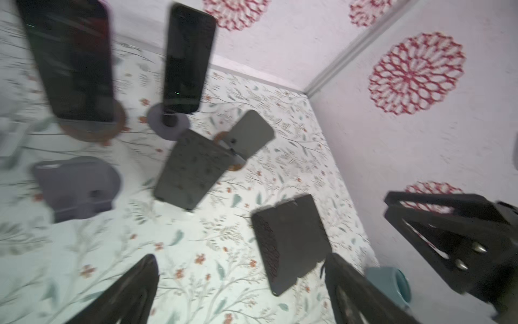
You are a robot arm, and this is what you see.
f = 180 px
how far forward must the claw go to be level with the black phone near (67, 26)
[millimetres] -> Roughly 153 millimeters
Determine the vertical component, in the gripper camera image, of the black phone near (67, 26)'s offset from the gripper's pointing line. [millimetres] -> Up 119 millimeters
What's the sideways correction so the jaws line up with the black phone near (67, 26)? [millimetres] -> Left 168 millimeters
